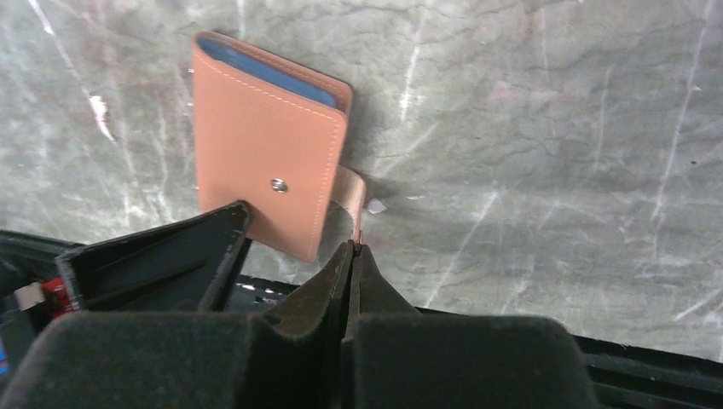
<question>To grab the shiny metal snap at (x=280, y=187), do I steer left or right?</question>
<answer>Left.</answer>
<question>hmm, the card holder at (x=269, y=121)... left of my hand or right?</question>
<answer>Left.</answer>
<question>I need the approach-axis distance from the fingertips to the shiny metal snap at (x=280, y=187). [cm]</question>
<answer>3.9 cm.</answer>
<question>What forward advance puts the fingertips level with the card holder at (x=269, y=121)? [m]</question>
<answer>0.043 m.</answer>
